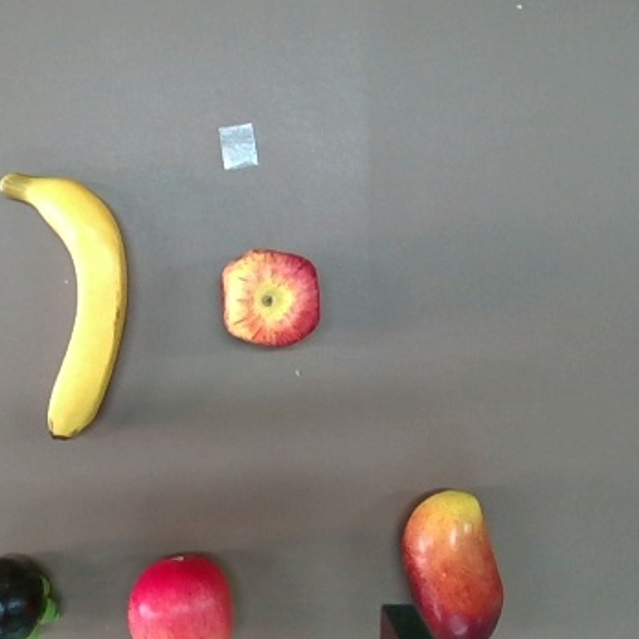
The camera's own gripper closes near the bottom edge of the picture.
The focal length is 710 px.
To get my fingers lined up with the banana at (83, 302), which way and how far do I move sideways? The off-center distance of the banana at (83, 302) from the gripper centerline is 0.084 m to the left.
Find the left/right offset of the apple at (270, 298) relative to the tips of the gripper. The lateral move that lines the hand up with the apple at (270, 298) is 0.042 m to the right.
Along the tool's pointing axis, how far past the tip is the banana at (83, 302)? Along where the gripper points, the separation between its tips and the banana at (83, 302) is 0.332 m.
